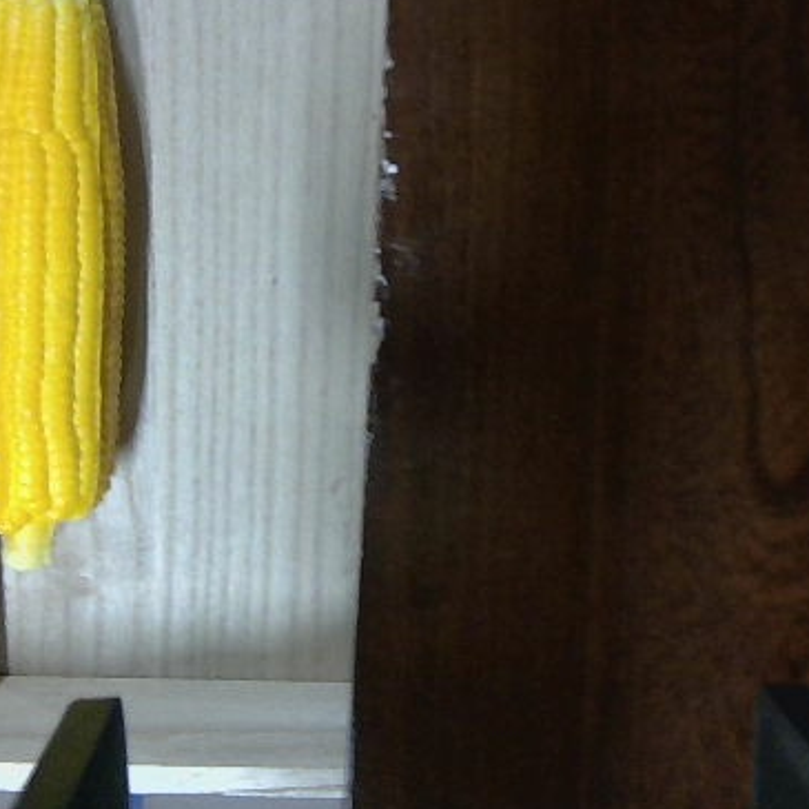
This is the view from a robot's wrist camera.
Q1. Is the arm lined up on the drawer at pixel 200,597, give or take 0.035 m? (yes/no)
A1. No

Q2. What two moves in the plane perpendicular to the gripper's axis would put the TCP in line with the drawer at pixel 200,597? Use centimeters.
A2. 6.0 cm left and 4.0 cm down

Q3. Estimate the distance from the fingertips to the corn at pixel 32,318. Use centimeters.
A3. Around 15.8 cm

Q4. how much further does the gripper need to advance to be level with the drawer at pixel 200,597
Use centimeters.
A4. Around 16.1 cm

